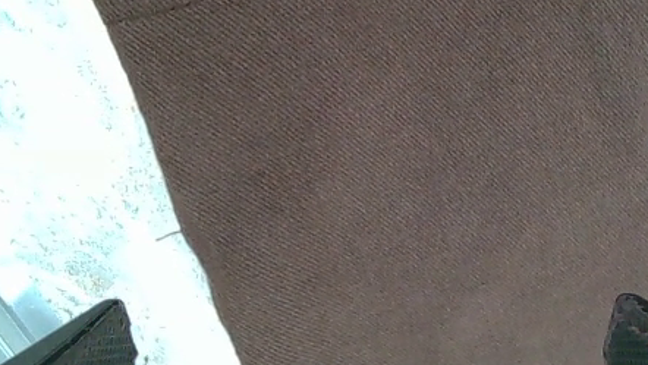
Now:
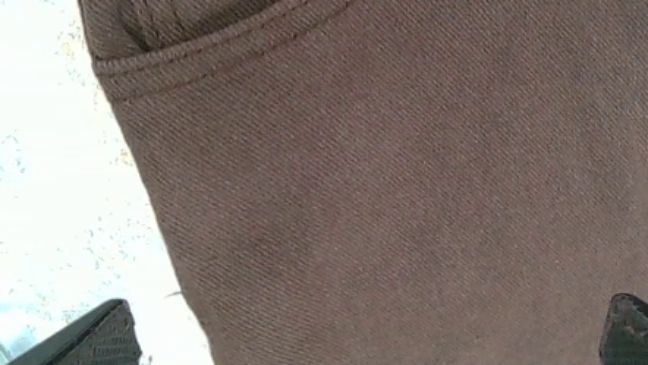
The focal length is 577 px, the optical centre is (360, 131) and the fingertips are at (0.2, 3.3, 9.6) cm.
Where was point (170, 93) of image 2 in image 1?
[168, 15]
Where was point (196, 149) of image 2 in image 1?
[195, 75]
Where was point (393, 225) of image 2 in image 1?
[397, 165]
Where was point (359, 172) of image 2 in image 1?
[363, 107]
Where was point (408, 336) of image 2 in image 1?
[412, 282]
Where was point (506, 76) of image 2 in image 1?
[513, 12]
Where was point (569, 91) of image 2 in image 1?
[577, 29]
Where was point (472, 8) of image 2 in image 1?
out of view
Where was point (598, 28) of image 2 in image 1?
out of view
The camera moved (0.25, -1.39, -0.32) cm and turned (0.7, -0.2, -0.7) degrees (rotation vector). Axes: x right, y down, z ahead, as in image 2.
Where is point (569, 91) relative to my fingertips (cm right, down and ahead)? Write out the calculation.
In image 1: (577, 29)
Lens distortion: small
Without the rotation = (577, 29) rotated by (-0.7, 0.2, 0.7) degrees = (580, 39)
Disparity in y = 39 - 91 = -52 px
Pixels from centre = 39 - 131 = -92 px
Depth = (focal length * move down - pixels from centre * move ahead) / disparity = (577 * (-1.39) - (-92) * (-0.32)) / (-52) = (-802.03 - 29.44) / (-52) = -831.47 / (-52) = 16.0 cm
Right of the camera = (x - centre x) * depth / focal length = (569 - 360) * 16.0 / 577 = 5.8 cm
Down from the camera = (y - centre y) * depth / focal length = (91 - 131) * 16.0 / 577 = -1.1 cm
Offset = (right, down, depth) - fingertips = (5.8, -1.1, 16.0) - (0.2, 3.3, 9.6) = (5.6, -4.4, 6.4) cm
If I closed now, would that point be between the fingertips? no
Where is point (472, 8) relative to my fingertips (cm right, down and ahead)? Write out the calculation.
In image 1: out of view, so can't triangulate
Estimated depth ≈ 15.7 cm
Right of the camera = (x - centre x) * depth / focal length = (472 - 360) * 15.7 / 577 = 3.0 cm
Down from the camera = (y - centre y) * depth / focal length = (8 - 131) * 15.7 / 577 = -3.3 cm
Offset = (right, down, depth) - fingertips = (3.0, -3.3, 15.7) - (0.2, 3.3, 9.6) = (2.8, -6.6, 6.1) cm
If I closed now, would that point be between the fingertips? no
